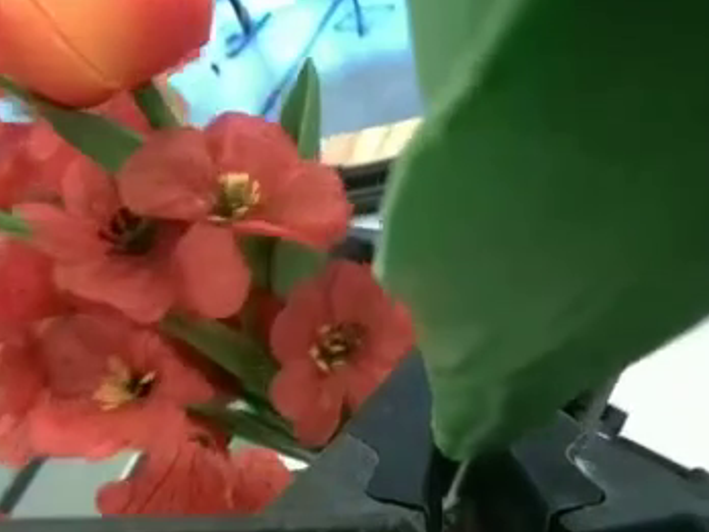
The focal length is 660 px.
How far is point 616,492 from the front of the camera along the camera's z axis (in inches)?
2.37

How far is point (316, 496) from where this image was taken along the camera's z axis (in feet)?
0.202

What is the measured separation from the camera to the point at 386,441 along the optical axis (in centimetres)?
7.2

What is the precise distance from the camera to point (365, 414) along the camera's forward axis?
0.080 metres

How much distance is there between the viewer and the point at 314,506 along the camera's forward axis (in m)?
0.060
